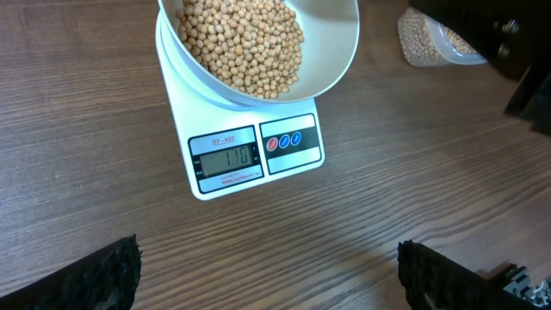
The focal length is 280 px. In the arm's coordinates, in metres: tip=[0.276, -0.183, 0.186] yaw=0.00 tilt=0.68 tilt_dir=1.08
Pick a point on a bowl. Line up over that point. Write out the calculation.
Bowl: at (328, 17)
Where the gripper would land: (203, 213)
Offset right in the image ≈ 0.100 m
Offset up in the image ≈ 0.191 m
Image right, in the arm's axes = (cos(yaw), sin(yaw)) = (cos(0.00), sin(0.00)) = (1.000, 0.000)
Image up, in the arm's axes = (-sin(yaw), cos(yaw)) = (0.000, 1.000)
Move = offset right · image right + offset up · image up = 0.100 · (1.000, 0.000) + 0.191 · (0.000, 1.000) = (0.100, 0.191) m
Goal = tip + move = (0.276, -0.183) + (0.100, 0.191) = (0.376, 0.008) m
Distance to move = √(0.100² + 0.191²) = 0.216 m
Already lined up (within 0.02 m)? 0.216 ≥ 0.02, so no
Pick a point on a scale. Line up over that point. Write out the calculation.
Scale: at (250, 145)
Where the gripper would land: (203, 213)
Offset right in the image ≈ 0.041 m
Offset up in the image ≈ 0.069 m
Image right, in the arm's axes = (cos(yaw), sin(yaw)) = (cos(0.00), sin(0.00)) = (1.000, 0.000)
Image up, in the arm's axes = (-sin(yaw), cos(yaw)) = (0.000, 1.000)
Move = offset right · image right + offset up · image up = 0.041 · (1.000, 0.000) + 0.069 · (0.000, 1.000) = (0.041, 0.069) m
Goal = tip + move = (0.276, -0.183) + (0.041, 0.069) = (0.317, -0.114) m
Distance to move = √(0.041² + 0.069²) = 0.080 m
Already lined up (within 0.02 m)? 0.080 ≥ 0.02, so no
